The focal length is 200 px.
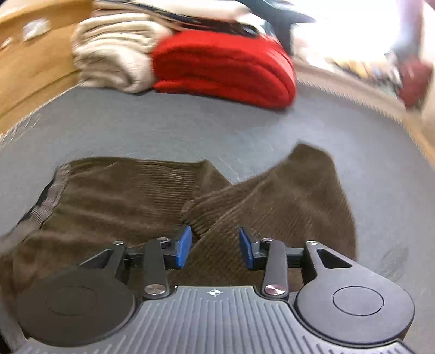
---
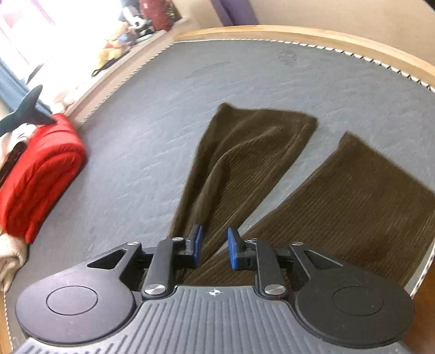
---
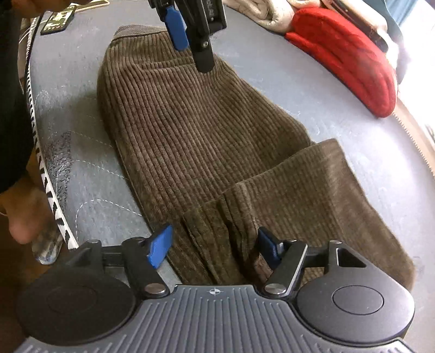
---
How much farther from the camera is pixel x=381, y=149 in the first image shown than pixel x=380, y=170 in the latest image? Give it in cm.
9
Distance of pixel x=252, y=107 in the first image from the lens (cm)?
64
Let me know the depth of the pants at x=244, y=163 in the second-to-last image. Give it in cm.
37
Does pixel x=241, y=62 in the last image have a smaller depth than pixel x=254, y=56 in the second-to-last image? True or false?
true
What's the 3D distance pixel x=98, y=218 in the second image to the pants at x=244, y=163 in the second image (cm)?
47
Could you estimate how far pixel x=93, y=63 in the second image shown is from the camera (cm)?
113
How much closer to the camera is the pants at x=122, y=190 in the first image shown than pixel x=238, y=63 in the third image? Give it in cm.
11
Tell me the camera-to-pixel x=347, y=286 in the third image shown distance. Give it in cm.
5
